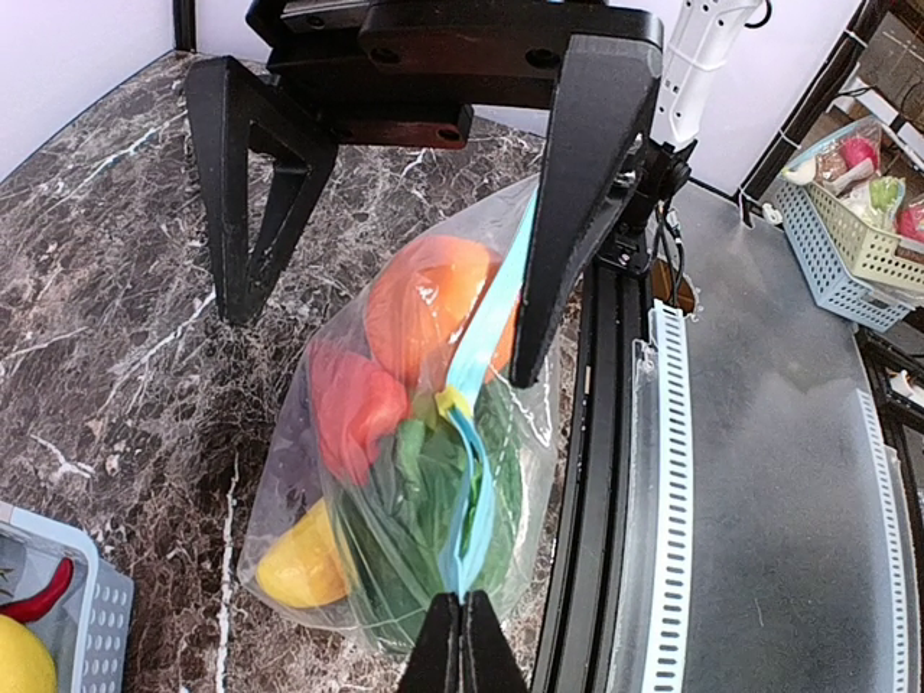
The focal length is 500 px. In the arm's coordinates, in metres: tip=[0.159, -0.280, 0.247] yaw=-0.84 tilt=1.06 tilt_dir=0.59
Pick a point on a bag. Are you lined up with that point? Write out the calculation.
Bag: pixel (367, 472)
Spot straight below the gripper: (396, 635)
Error right in the picture: about -0.018 m
Error up in the picture: about 0.055 m
Picture right, in the arm's axes = (cos(yaw), sin(yaw)) = (cos(-0.84), sin(-0.84)) = (0.667, -0.745)
Picture up, in the arm's axes = (-sin(yaw), cos(yaw)) = (0.745, 0.667)
Move = error right * picture right + error up * picture up = -0.018 * (0.667, -0.745) + 0.055 * (0.745, 0.667) = (0.029, 0.050) m
New position = tip + move = (0.159, -0.280) + (0.029, 0.050) = (0.188, -0.230) m
Distance to move = sqrt(0.029^2 + 0.050^2) = 0.058 m
Lined up (within 0.02 m)? 0.058 >= 0.02, so no
